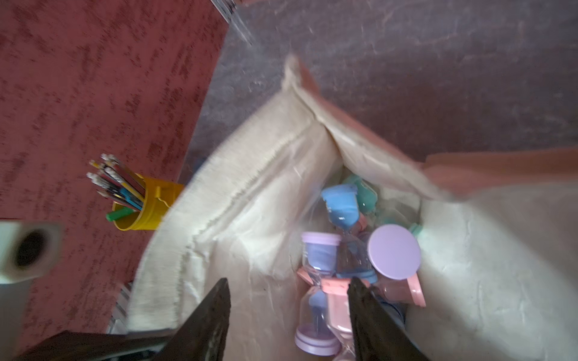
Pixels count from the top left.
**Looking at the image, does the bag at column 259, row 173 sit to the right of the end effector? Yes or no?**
no

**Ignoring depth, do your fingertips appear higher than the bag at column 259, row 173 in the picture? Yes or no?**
No.

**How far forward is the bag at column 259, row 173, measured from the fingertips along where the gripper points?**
That'd be 1.6 inches.

